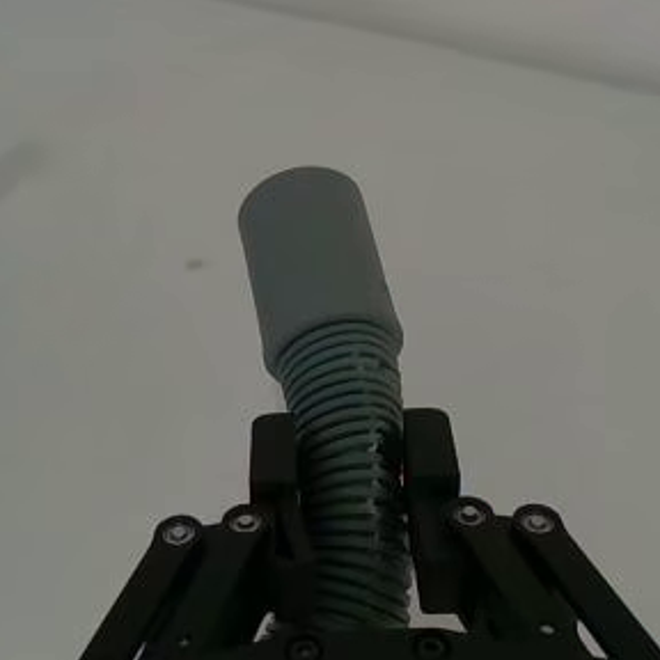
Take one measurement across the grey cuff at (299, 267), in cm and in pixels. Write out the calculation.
True size ≈ 2.7 cm
Endpoints: (249, 279), (377, 250)
Apparent size = √((377 - 249)² + (279 - 250)²) = 131 px
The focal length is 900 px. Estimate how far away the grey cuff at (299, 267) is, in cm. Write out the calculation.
Depth = focal length · true size / apparent size = 900 · 2.7 / 131 = 18.5 cm
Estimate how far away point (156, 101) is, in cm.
34.7
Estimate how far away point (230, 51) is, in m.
0.364
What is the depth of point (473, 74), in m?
0.347
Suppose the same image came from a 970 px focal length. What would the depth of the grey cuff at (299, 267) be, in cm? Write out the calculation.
Depth = focal length · true size / apparent size = 970 · 2.7 / 131 = 20.0 cm
